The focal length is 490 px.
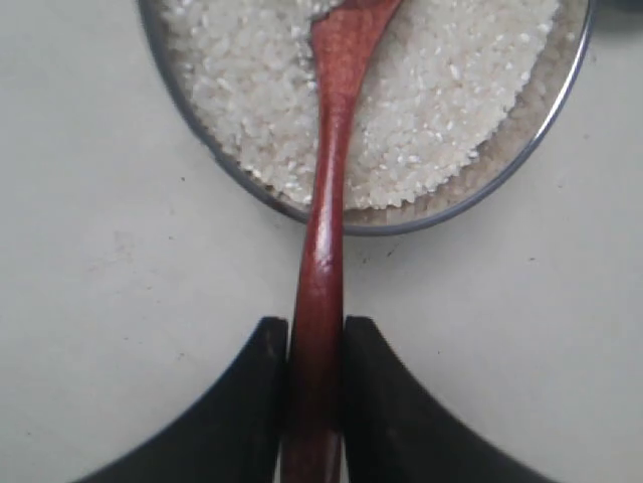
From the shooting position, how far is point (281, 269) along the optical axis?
0.214 metres

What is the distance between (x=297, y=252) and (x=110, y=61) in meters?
0.102

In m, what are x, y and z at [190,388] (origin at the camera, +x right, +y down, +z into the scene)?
(-0.055, 0.072, 0.213)

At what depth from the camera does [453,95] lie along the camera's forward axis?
0.157m

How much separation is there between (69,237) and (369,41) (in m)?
0.122

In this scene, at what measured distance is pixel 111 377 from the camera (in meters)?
0.197

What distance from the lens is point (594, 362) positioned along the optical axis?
33.6 centimetres

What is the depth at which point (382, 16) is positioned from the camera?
5.10 inches

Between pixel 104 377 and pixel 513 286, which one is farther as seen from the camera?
pixel 513 286

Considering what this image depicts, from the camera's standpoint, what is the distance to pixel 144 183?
17.9cm

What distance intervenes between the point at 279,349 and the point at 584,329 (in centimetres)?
28.7

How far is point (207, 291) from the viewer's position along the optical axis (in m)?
0.203

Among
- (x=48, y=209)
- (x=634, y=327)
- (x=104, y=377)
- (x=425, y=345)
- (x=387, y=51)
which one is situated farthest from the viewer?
(x=634, y=327)

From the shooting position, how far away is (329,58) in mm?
124

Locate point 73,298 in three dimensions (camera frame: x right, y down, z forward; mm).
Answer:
(-89, 28, 182)

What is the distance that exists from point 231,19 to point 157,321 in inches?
4.93

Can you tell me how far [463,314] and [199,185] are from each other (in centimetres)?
16.1

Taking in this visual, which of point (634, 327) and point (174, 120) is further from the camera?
point (634, 327)

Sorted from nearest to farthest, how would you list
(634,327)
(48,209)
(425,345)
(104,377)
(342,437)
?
1. (342,437)
2. (48,209)
3. (104,377)
4. (425,345)
5. (634,327)

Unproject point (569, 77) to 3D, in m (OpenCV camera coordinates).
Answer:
(0.081, -0.046, 0.162)

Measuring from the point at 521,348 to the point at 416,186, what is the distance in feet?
0.611

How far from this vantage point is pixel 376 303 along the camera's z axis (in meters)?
0.242

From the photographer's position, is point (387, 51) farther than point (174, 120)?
No
